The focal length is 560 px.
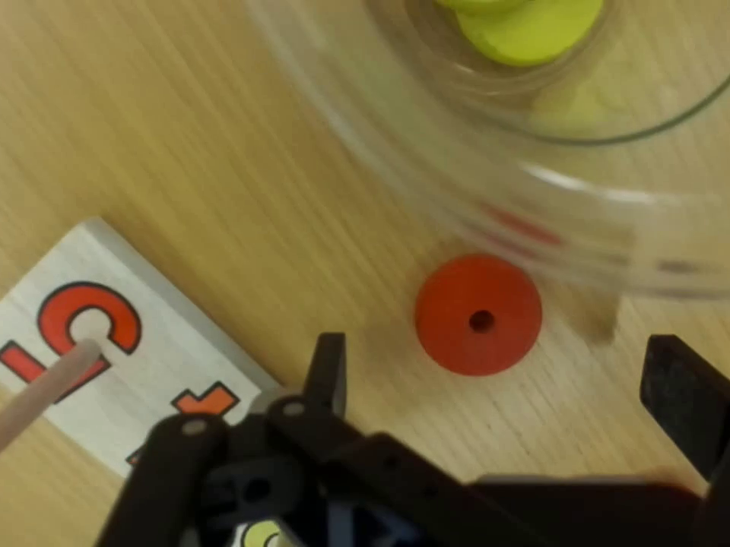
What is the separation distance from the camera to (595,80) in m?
0.149

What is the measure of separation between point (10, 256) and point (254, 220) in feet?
0.234

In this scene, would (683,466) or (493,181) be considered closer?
(493,181)

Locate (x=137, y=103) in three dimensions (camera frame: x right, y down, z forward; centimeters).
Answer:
(-6.1, -4.6, 15.3)

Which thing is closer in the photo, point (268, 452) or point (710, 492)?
point (710, 492)

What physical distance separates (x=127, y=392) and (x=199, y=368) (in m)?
0.023

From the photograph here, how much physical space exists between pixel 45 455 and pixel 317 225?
0.120 m

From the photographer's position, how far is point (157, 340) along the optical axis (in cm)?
16.1

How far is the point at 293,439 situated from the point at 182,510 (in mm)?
24

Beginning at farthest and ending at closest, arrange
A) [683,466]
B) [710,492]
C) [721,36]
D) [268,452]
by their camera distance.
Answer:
[683,466], [721,36], [268,452], [710,492]

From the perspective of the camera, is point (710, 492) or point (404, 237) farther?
point (404, 237)

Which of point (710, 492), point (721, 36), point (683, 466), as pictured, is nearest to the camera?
point (710, 492)

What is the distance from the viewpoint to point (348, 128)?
15.4 centimetres

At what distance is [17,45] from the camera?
5.88 inches

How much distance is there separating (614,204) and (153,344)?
0.138m

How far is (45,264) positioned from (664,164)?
174 millimetres

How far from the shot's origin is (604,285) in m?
0.167

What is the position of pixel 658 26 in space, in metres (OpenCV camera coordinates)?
(0.078, -0.065, 0.145)

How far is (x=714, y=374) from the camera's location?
5.01 inches

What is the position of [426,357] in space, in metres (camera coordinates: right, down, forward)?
(0.020, 0.027, 0.176)

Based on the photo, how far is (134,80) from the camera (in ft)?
0.496

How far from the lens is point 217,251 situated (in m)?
0.165

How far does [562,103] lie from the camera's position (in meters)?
0.151
